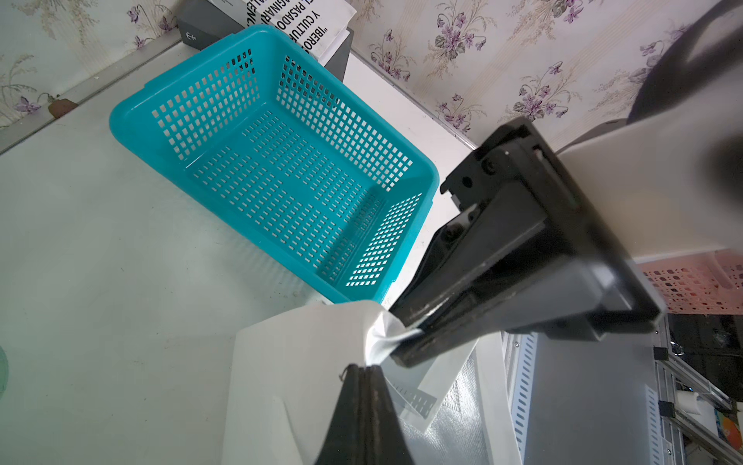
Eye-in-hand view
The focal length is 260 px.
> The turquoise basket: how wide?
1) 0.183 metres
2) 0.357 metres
2
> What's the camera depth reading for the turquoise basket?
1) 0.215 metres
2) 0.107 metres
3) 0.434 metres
3
